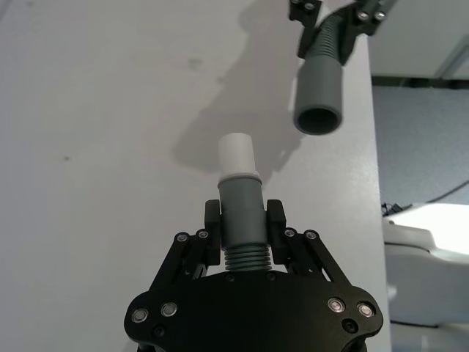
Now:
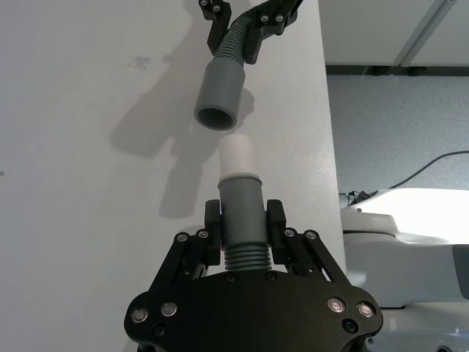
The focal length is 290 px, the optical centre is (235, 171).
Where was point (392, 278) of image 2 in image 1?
[425, 294]
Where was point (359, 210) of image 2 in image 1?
[391, 222]
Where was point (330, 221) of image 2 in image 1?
[371, 225]
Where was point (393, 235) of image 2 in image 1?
[428, 250]
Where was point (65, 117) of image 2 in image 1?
[125, 115]
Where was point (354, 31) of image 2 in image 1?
[394, 43]
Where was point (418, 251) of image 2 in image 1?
[454, 268]
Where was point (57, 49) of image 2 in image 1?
[120, 54]
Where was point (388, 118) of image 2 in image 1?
[426, 131]
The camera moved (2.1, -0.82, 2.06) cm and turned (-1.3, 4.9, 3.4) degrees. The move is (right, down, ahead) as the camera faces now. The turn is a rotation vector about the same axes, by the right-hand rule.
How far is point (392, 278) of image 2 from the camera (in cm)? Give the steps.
In image 1: (425, 294)
Lens distortion: small
With the camera's turn undone = (425, 294) rotated by (1.3, -4.9, -3.4) degrees = (396, 270)
Parallax in y = 270 - 278 = -8 px, too small to triangulate
Depth ≈ 58.8 cm
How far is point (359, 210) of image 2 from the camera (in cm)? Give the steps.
In image 1: (391, 222)
Lens distortion: small
With the camera's turn undone = (391, 222) rotated by (1.3, -4.9, -3.4) degrees = (362, 205)
Parallax in y = 205 - 210 = -5 px, too small to triangulate
Depth ≈ 71.0 cm
